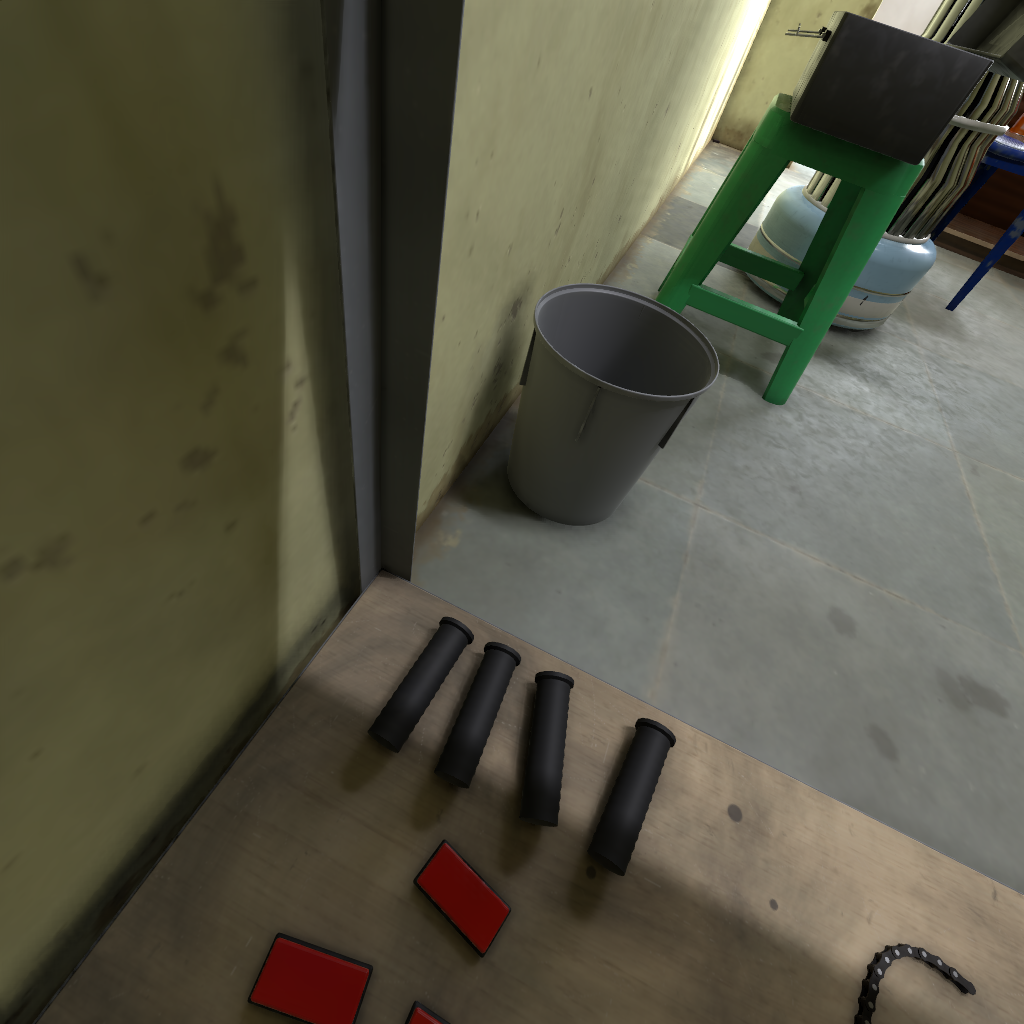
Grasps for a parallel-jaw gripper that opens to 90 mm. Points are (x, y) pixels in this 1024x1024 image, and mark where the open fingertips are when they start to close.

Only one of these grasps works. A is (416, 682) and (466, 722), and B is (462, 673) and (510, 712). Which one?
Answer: B

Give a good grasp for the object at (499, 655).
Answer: [[450, 702], [503, 726]]

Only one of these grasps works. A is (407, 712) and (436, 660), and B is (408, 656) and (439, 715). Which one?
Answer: B

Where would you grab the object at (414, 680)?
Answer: [[398, 671], [446, 700]]

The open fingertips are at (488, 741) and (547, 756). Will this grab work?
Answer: No

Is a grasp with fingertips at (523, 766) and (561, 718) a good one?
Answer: No

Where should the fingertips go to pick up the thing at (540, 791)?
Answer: [[514, 742], [569, 753]]

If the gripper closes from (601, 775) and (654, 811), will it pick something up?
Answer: Yes

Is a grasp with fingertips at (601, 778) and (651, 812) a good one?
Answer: Yes

